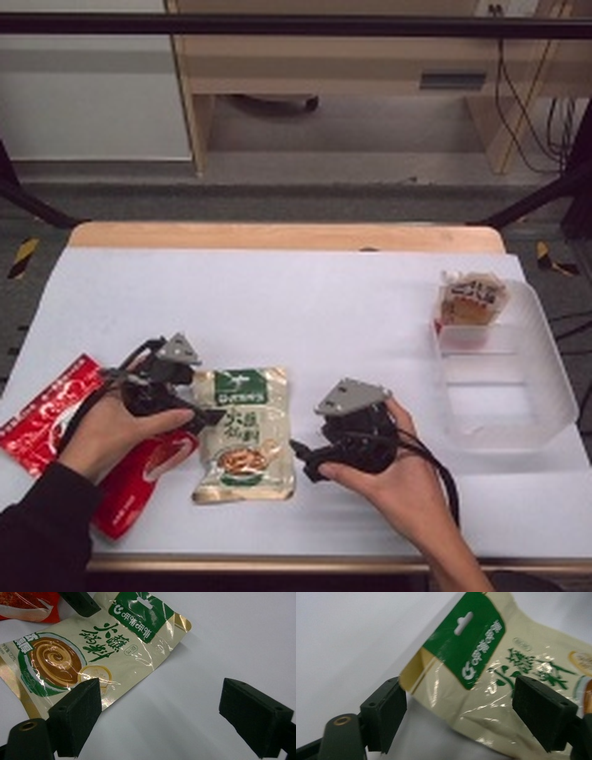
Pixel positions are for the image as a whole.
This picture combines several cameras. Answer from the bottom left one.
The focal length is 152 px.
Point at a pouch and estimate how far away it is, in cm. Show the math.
Position in the image: (94, 652)
Opposite edges: (16, 696), (173, 611)
Apparent size = sqrt((173 - 16)^2 + (696 - 611)^2) = 179 px
Real size ≈ 17.5 cm
Distance from the camera = focal length * real size / apparent size = 152 * 17.5 / 179 = 14.9 cm
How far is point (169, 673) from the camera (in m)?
0.161
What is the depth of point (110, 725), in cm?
12.9
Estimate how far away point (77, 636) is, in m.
0.160
